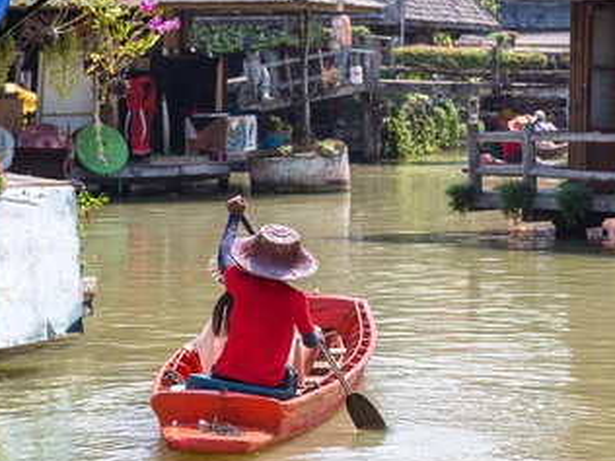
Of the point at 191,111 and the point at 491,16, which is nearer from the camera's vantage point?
the point at 191,111

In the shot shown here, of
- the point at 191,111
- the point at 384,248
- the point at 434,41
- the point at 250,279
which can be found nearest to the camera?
the point at 250,279

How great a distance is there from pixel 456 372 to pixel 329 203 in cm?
1417

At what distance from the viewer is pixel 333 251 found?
20773 mm

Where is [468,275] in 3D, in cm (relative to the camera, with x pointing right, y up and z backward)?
(156, -43, -1866)

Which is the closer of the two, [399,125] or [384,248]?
[384,248]

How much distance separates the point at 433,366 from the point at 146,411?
2.48 m

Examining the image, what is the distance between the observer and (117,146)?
26256 mm

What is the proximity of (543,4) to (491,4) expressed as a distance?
5.14 feet

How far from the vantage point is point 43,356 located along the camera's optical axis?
13904 millimetres

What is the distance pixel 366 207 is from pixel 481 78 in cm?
1493

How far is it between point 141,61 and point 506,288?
12421 mm

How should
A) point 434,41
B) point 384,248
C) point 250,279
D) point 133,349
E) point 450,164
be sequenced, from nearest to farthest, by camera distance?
point 250,279 → point 133,349 → point 384,248 → point 450,164 → point 434,41

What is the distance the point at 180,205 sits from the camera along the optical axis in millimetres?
26959

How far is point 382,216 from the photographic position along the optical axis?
82.9 ft

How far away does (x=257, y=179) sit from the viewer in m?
29.2

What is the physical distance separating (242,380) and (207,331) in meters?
0.68

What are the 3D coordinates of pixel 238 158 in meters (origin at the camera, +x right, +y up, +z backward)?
(-1.07, 1.11, -29.67)

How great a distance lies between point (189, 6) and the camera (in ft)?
91.4

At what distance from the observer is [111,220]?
24.6 m

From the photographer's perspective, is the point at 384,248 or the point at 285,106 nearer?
the point at 384,248

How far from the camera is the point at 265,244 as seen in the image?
10.7m

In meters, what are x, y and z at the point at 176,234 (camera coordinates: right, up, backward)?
(-1.56, -0.05, -22.85)
